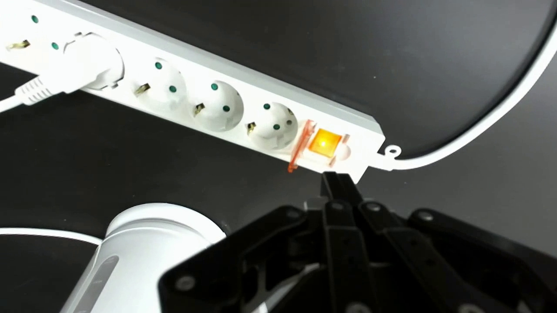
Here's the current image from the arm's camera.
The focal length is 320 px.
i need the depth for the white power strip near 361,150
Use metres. 0.249 metres
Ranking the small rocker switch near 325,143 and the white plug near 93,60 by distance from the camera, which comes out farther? the small rocker switch
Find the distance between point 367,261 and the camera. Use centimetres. 8.9 centimetres
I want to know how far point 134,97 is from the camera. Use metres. 0.228 metres
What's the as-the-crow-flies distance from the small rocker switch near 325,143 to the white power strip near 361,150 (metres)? 0.030 metres
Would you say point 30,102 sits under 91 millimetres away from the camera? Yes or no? no
